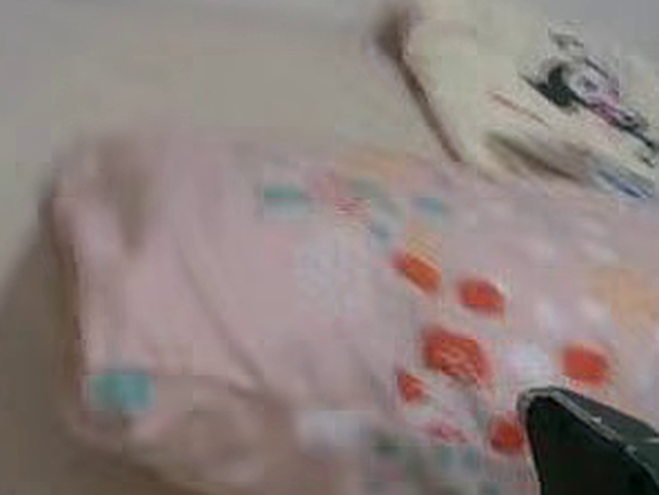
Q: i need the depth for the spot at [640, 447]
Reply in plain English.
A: The spot at [640, 447] is at a depth of 9.5 centimetres.
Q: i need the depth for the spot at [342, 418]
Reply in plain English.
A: The spot at [342, 418] is at a depth of 49.2 centimetres.
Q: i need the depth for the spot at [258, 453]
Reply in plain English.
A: The spot at [258, 453] is at a depth of 47.1 centimetres.
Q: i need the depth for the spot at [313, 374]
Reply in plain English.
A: The spot at [313, 374] is at a depth of 49.1 centimetres.
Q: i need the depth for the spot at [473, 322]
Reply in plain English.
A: The spot at [473, 322] is at a depth of 55.8 centimetres.
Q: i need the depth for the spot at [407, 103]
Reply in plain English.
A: The spot at [407, 103] is at a depth of 114.3 centimetres.
